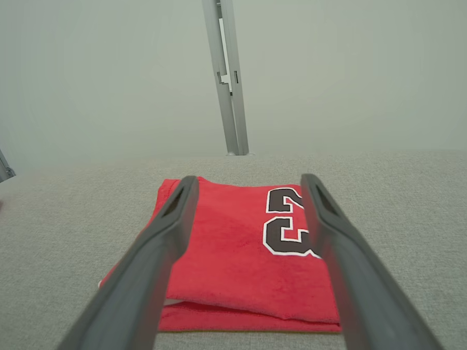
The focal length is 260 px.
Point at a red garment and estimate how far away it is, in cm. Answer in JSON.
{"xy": [250, 280], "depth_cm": 22.5}
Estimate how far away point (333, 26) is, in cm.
65.3
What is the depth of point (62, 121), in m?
0.95
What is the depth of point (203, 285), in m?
0.22
